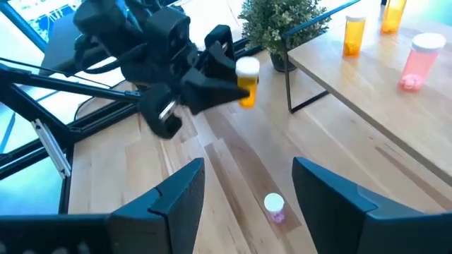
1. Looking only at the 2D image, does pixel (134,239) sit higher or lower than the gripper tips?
lower
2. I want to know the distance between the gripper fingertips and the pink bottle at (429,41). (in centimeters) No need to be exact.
26
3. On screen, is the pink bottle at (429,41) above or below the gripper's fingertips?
above
